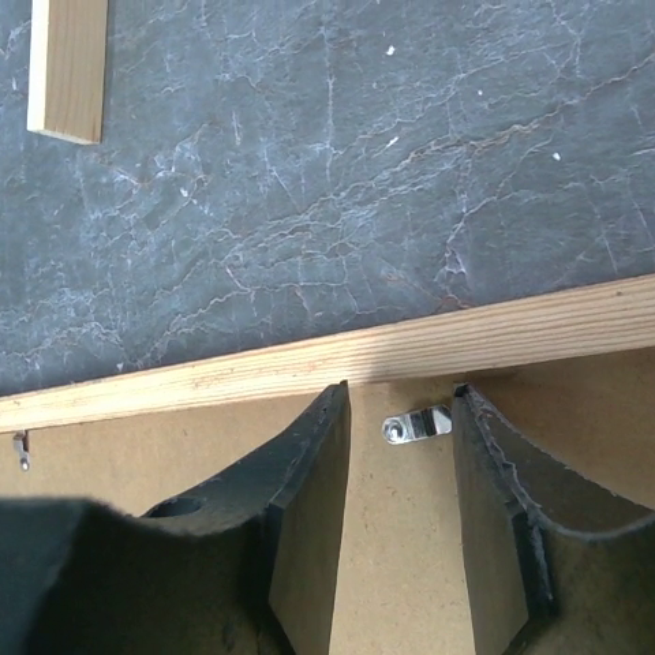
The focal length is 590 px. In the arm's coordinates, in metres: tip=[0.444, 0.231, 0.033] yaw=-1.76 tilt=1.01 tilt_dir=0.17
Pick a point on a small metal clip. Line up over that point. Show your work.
Small metal clip: at (423, 423)
Spot straight below the gripper: (434, 390)
Error right in the image: about -0.003 m
Error up in the image: about -0.009 m
Image right, in the arm's axes = (cos(yaw), sin(yaw)) = (cos(-1.76), sin(-1.76)) = (-0.188, -0.982)
Image up, in the arm's axes = (-sin(yaw), cos(yaw)) = (0.982, -0.188)
Move = error right * image right + error up * image up = -0.003 * (-0.188, -0.982) + (-0.009) * (0.982, -0.188) = (-0.008, 0.005) m
New position = tip + move = (0.444, 0.231) + (-0.008, 0.005) = (0.436, 0.236) m
Distance to move = sqrt((-0.008)^2 + 0.005^2) = 0.009 m
Already lined up (within 0.02 m)? 0.009 < 0.02, so yes
